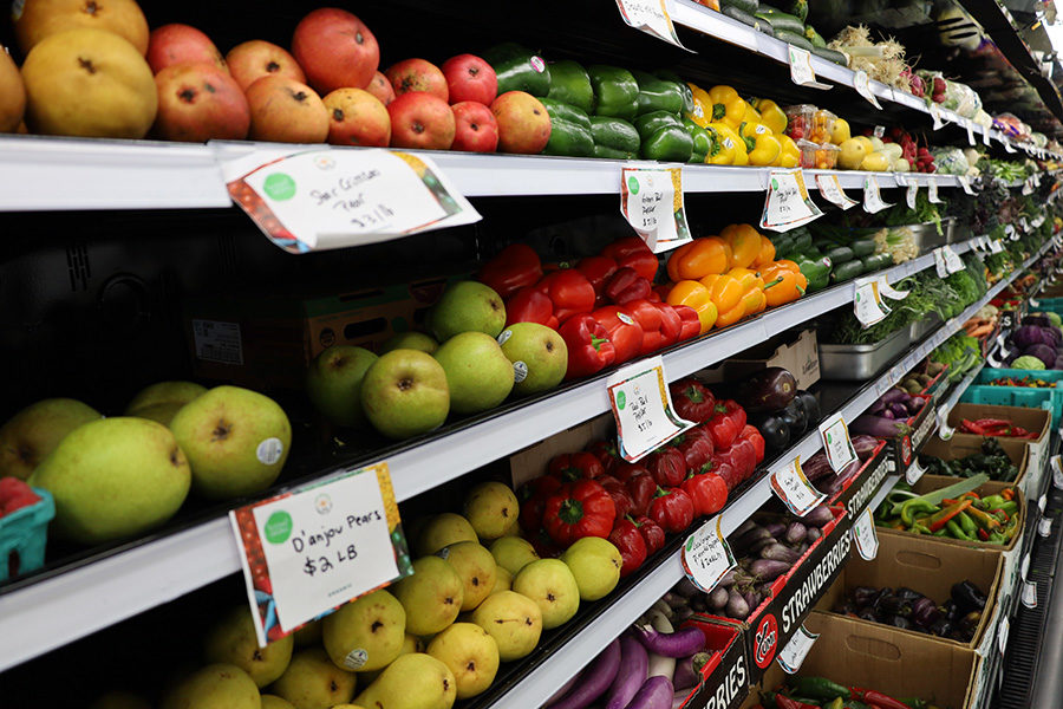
Next, the distance between the white price card at pixel (341, 196) and the green pear at pixel (113, 479). (Unit: centimetres) Format: JSON
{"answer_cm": 21}
Which of the metal tray at pixel (860, 357) and the green pear at pixel (113, 479) is the camera farther from? Format: JSON
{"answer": "metal tray"}
So how long's the white price card at pixel (341, 196), in centimetres? Format: JSON
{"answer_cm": 15}
need width of the green pear at pixel (113, 479)
(Unit: centimetres) Format: JSON
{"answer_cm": 8}
how wide would u say the price sign holder at pixel (319, 548) is
(Unit: centimetres) Format: JSON
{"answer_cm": 12}
